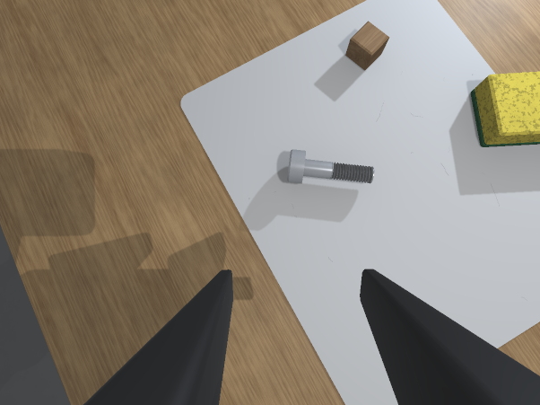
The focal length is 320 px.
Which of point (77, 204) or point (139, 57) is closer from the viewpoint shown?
point (77, 204)

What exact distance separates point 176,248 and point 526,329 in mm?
317

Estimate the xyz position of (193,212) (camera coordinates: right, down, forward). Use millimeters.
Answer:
(-73, 9, 303)

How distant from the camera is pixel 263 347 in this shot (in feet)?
0.91

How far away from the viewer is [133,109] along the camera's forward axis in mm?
326

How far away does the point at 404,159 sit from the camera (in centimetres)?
30.6

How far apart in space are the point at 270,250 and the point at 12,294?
1.31 meters

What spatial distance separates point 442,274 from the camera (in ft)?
0.93

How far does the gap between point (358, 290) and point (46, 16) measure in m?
0.44

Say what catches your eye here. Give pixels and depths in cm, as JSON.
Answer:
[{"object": "bolt", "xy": [325, 170], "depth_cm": 28.3}, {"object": "cube", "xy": [366, 45], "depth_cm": 30.2}, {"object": "sponge", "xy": [517, 109], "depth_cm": 28.1}]

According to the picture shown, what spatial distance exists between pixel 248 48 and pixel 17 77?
24.7cm

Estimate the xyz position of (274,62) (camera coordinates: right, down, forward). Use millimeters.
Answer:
(5, -145, 331)

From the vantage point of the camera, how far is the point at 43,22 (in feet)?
1.15

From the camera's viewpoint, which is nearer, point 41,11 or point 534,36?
point 534,36

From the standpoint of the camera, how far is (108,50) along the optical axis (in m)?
0.34

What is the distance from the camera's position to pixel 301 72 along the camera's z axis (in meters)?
0.33

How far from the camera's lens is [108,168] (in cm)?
31.4

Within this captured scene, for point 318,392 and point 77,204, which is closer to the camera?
point 318,392
